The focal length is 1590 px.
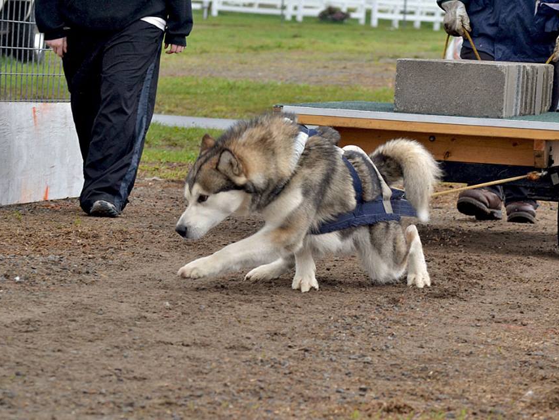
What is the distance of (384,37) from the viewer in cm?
5148

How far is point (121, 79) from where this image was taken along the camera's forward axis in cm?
1102

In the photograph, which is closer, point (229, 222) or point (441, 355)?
point (441, 355)

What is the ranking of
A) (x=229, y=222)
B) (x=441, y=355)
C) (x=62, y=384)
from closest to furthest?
(x=62, y=384) < (x=441, y=355) < (x=229, y=222)

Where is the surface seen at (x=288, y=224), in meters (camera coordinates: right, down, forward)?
(0.04, 0.07, 7.93)

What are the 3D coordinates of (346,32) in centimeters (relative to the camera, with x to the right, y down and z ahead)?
(228, -601, 5396)

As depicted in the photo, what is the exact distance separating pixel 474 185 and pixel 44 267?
3.67 meters

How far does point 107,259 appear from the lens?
917 cm

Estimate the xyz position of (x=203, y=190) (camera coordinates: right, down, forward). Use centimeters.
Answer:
(-37, -9, 775)

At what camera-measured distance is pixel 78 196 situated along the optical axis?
13.0 m

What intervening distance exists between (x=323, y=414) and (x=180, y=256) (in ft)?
14.5

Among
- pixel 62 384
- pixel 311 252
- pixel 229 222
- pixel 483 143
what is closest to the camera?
pixel 62 384

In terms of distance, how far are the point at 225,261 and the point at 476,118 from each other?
8.65 ft

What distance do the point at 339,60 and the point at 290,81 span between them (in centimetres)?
826

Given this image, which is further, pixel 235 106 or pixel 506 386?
pixel 235 106

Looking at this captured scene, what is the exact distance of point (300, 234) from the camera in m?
7.97

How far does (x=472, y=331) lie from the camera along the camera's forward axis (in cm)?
738

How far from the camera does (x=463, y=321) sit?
7702 mm

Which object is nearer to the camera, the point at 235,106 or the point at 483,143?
the point at 483,143

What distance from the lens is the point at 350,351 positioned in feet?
21.5

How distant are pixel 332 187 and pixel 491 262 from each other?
2.22 meters

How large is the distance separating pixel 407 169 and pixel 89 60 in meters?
3.27

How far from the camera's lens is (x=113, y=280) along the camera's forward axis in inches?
326
